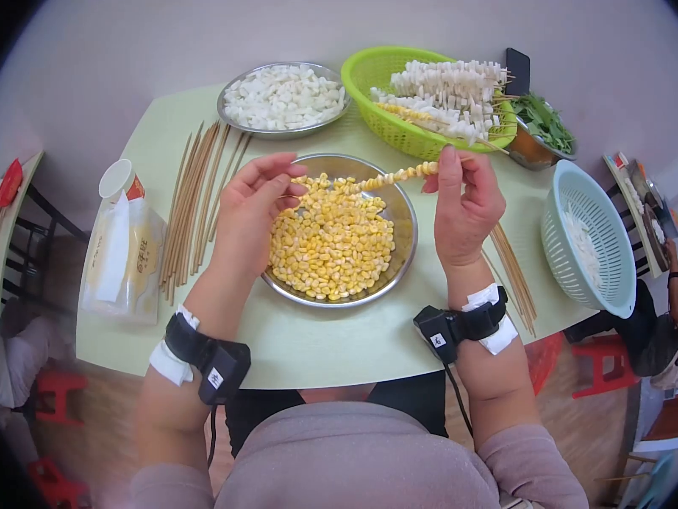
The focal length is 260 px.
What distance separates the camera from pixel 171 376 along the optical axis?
183 mm

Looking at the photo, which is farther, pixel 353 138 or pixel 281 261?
pixel 353 138

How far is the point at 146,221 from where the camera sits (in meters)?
0.26

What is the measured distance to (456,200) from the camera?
20.1 cm

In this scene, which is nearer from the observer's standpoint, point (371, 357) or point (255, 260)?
point (255, 260)

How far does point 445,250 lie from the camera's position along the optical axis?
23.6cm

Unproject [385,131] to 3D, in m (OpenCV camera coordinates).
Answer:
(0.069, -0.188, 0.364)

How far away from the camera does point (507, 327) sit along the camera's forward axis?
0.23 m

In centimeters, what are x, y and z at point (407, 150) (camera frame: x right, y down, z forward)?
(10.5, -16.4, 37.6)

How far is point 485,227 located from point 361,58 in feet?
1.28

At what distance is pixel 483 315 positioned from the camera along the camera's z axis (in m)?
0.24

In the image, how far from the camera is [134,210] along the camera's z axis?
0.23 meters

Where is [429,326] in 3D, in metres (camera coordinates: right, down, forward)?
(0.096, 0.078, 0.260)

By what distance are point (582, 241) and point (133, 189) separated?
787 millimetres

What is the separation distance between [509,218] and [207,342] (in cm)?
49.9

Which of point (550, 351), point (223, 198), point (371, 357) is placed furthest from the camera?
point (550, 351)

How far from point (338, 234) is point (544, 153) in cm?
48.8

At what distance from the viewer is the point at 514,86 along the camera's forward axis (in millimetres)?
405

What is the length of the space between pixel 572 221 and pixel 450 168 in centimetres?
41.3

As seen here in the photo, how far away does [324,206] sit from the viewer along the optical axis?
346mm

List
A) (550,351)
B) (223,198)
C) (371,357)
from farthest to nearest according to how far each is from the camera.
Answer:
1. (550,351)
2. (371,357)
3. (223,198)

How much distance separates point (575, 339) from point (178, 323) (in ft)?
6.06

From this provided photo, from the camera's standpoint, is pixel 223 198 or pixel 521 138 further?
pixel 521 138
